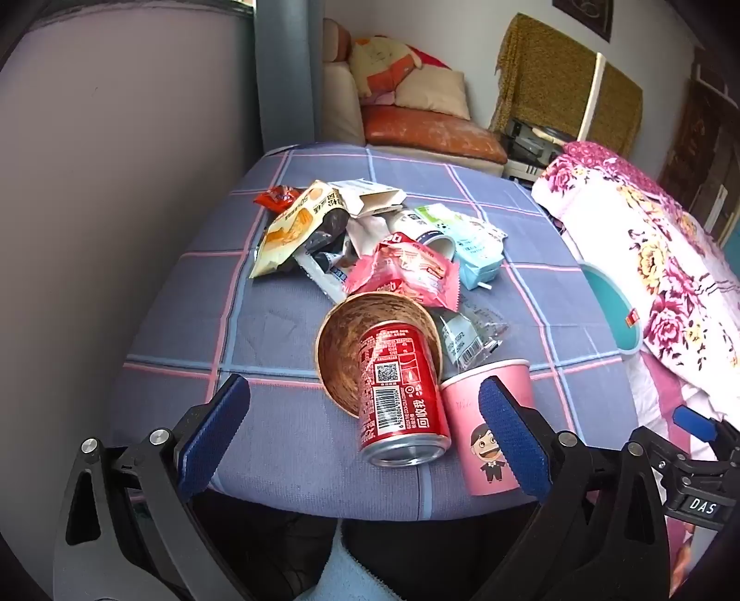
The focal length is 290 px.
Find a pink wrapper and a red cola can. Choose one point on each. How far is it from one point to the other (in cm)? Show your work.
Pink wrapper: pixel (402, 266), depth: about 24.1 cm
Red cola can: pixel (404, 428), depth: about 14.3 cm
Gap across the image: about 10.0 cm
Depth gap = 24.1 - 14.3 = 9.8 cm
Total distance = sqrt(gap across the image^2 + depth gap^2) = sqrt(10.0^2 + 9.8^2) = 14.0 cm
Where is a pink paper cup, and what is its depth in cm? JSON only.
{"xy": [486, 472], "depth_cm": 14.3}
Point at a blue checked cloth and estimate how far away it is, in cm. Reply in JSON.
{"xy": [214, 322], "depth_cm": 25.5}
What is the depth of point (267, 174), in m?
0.46
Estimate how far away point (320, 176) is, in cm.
46.1
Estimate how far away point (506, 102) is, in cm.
118.5
